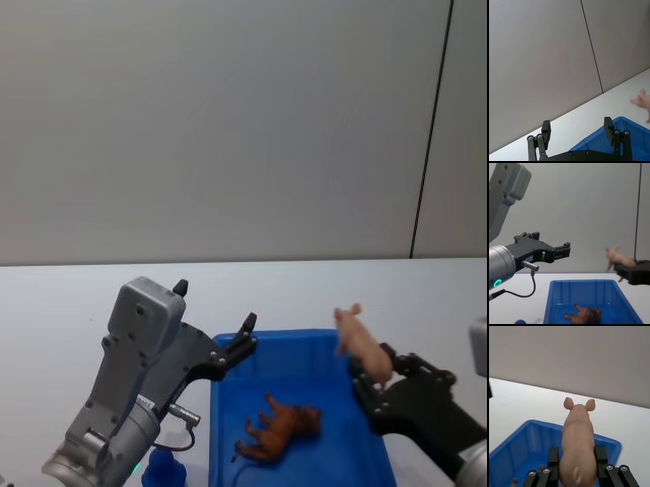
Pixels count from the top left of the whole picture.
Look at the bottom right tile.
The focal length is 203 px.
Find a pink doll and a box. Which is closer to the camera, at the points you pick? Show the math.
Pink doll: pixel (579, 444), depth: about 15.5 cm
Box: pixel (525, 432), depth: about 36.5 cm
Depths: 15.5 < 36.5
Closer: pink doll
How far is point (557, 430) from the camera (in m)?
0.352
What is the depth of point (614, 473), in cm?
13.7
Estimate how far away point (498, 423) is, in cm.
50.0
